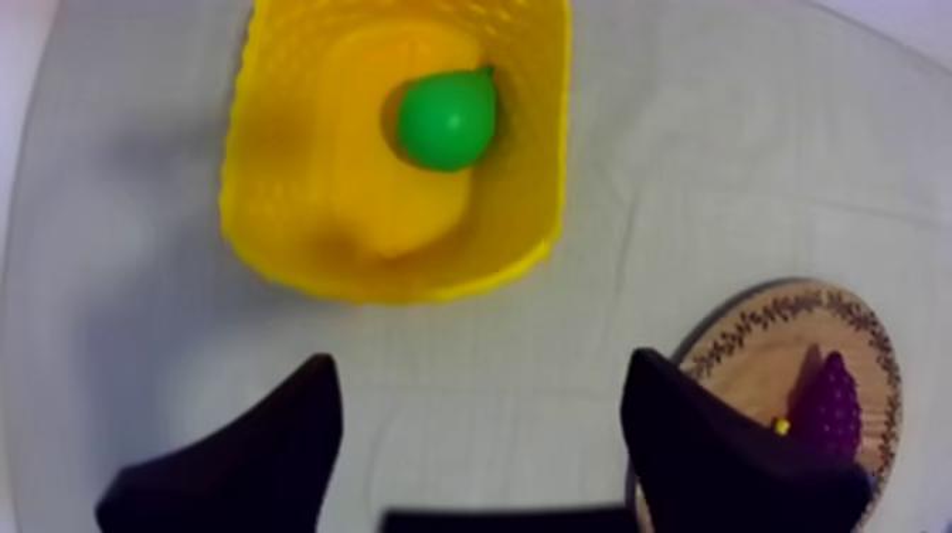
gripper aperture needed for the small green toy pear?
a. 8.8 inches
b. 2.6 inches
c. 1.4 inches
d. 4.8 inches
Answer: b
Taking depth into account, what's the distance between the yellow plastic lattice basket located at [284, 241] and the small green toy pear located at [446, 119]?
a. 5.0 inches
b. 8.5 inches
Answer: a
